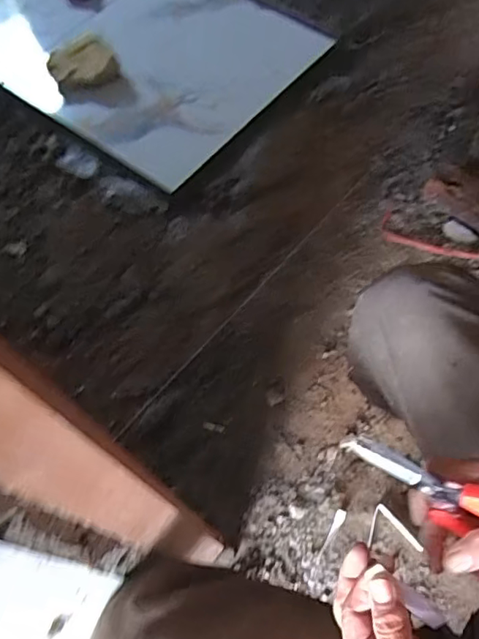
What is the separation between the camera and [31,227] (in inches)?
43.37

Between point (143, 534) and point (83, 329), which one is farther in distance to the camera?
point (83, 329)

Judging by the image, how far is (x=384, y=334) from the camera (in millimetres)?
576

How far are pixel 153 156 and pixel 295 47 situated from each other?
0.382 meters

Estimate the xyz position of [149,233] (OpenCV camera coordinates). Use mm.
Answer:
(-154, -145, 1029)

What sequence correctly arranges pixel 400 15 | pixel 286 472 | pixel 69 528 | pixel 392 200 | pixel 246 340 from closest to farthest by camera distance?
1. pixel 69 528
2. pixel 286 472
3. pixel 246 340
4. pixel 392 200
5. pixel 400 15

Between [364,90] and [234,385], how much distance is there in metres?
0.672

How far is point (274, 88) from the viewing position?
3.967ft

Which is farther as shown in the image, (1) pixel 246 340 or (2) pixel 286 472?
(1) pixel 246 340

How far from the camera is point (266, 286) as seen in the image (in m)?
0.987

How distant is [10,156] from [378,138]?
71.9 cm

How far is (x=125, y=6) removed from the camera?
1323 mm

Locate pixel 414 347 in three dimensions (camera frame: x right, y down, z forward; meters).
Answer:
(0.180, 0.030, 0.556)

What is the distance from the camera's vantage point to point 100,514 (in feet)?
1.217

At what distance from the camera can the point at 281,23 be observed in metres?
1.189

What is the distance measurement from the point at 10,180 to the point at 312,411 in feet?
2.377

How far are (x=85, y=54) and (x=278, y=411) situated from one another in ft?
2.556

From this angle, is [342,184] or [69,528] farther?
[342,184]

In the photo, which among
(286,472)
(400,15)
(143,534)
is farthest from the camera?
(400,15)

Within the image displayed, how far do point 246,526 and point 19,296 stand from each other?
58.3 centimetres

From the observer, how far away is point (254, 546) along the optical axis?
0.787 m

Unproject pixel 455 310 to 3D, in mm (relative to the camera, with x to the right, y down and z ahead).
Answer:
(220, -8, 552)

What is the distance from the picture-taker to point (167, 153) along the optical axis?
1.091 meters
